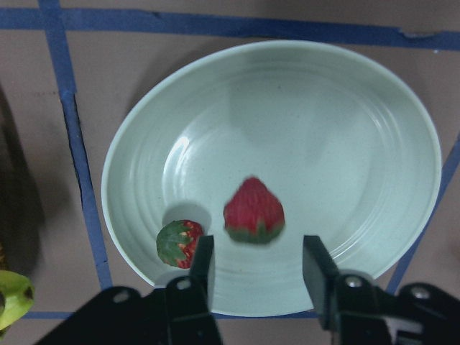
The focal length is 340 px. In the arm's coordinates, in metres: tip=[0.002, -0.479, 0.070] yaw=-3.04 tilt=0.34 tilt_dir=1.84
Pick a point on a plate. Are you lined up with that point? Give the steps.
Plate: at (310, 118)
Where the gripper would land: (249, 183)
Error right in the image ≈ 0.034 m
Error up in the image ≈ 0.042 m
Image right, in the arm's axes = (cos(yaw), sin(yaw)) = (cos(-3.04), sin(-3.04)) = (-0.995, -0.101)
Image up, in the arm's axes = (-sin(yaw), cos(yaw)) = (0.101, -0.995)
Move = error right × image right + error up × image up = 0.034 × (-0.995, -0.101) + 0.042 × (0.101, -0.995) = (-0.030, -0.045) m
New position = tip + move = (0.002, -0.479) + (-0.030, -0.045) = (-0.028, -0.524) m
Length of the move = √((-0.030)² + (-0.045)²) = 0.054 m
Lined up (within 0.02 m)? 0.054 ≥ 0.02, so no
